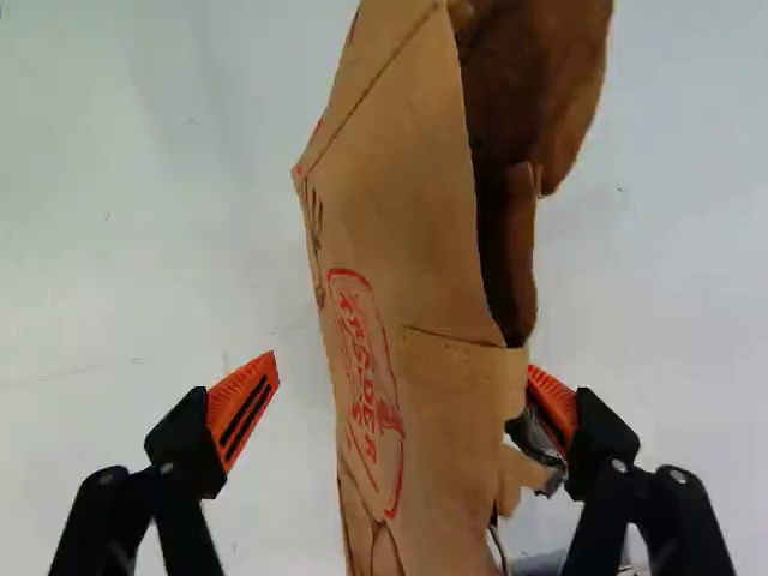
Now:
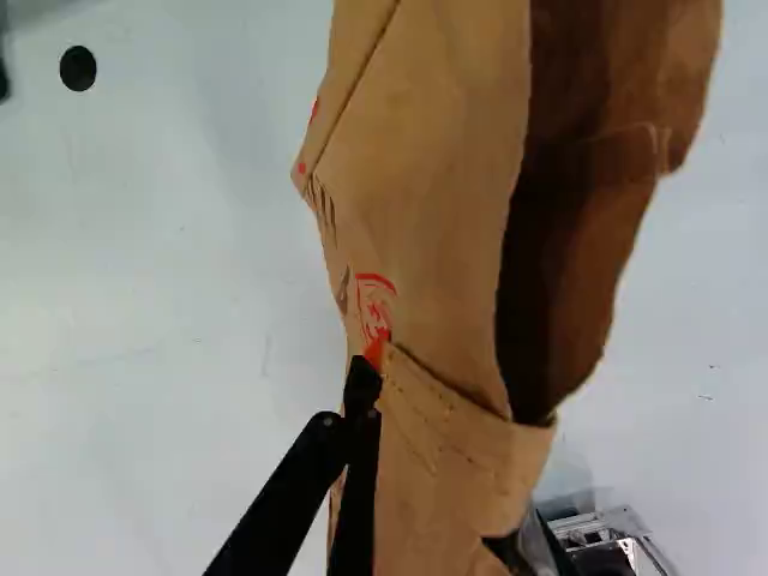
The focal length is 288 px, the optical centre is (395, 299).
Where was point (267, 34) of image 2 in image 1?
out of view
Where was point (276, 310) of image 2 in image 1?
[234, 322]
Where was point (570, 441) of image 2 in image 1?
hidden
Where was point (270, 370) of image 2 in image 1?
hidden
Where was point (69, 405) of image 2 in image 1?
out of view
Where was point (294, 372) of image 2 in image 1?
hidden
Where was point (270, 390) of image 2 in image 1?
hidden
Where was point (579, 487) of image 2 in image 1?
hidden
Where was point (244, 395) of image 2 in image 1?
hidden
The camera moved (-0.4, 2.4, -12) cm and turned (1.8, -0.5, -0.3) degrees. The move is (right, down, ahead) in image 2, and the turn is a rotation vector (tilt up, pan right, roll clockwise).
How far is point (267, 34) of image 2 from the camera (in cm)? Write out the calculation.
In image 1: out of view, so can't triangulate
Depth ≈ 44.2 cm
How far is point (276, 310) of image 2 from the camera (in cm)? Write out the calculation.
In image 1: (234, 322)
Lens distortion: small
Corrected for the turn = (234, 322) rotated by (-1.8, 0.5, 0.3) degrees = (237, 330)
Disparity in x = 237 − 276 = -39 px
Pixels from centre = 237 − 395 = -158 px
Depth = (focal length × move right − pixels from centre × move ahead) / disparity = (288 × (-0.4) − (-158) × (-12)) / (-39) = (-115.2 − 1896) / (-39) = -2011.2 / (-39) = 51.6 cm
